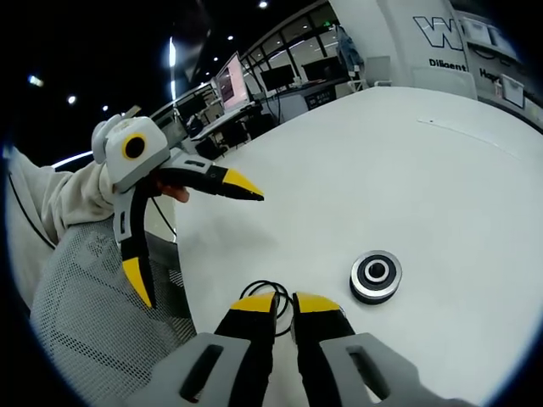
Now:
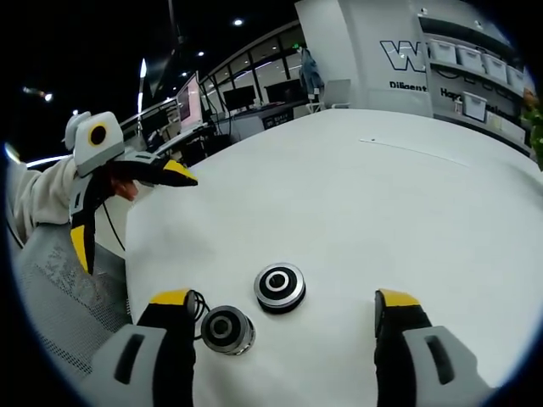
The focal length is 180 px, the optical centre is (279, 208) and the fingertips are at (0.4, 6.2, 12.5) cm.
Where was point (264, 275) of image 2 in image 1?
[362, 263]
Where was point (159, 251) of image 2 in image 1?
[213, 242]
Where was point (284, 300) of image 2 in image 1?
[382, 291]
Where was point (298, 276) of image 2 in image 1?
[397, 267]
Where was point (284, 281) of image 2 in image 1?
[384, 271]
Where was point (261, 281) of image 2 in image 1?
[359, 270]
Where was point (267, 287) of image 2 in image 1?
[366, 276]
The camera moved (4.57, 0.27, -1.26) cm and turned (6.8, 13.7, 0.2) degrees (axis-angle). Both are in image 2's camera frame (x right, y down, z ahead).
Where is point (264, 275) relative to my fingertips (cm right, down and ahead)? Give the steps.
In image 1: (362, 263)
Lens distortion: too large to triangulate
Depth ≈ 14.3 cm
Right of the camera ≈ -1.3 cm
Down from the camera ≈ 5.5 cm
From the fingertips = (right, down, depth) − fingertips = (-1.3, 5.5, 14.3) − (0.4, 6.2, 12.5) = (-1.7, -0.7, 1.8) cm
Between the fingers? no
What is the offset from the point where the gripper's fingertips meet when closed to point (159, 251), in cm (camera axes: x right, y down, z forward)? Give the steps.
In image 1: (213, 242)
Lens distortion: too large to triangulate
Depth ≈ 23.0 cm
Right of the camera ≈ -18.9 cm
Down from the camera ≈ 6.7 cm
From the fingertips = (right, down, depth) − fingertips = (-18.9, 6.7, 23.0) − (0.4, 6.2, 12.5) = (-19.3, 0.5, 10.5) cm
Between the fingers? no
